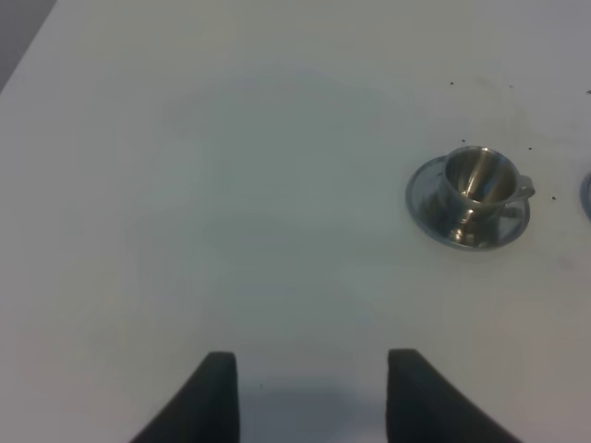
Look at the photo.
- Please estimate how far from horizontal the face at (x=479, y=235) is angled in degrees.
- about 45 degrees
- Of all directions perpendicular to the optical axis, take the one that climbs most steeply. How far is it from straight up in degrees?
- about 54 degrees
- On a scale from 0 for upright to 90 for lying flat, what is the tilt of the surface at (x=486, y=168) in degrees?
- about 47 degrees
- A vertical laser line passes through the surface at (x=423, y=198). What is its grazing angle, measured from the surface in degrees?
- about 37 degrees
